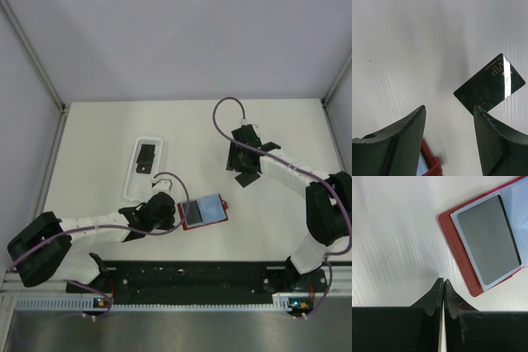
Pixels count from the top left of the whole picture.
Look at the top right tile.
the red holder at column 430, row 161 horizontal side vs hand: Left
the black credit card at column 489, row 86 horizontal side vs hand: Right
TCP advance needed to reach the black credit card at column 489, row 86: 4.9 centimeters
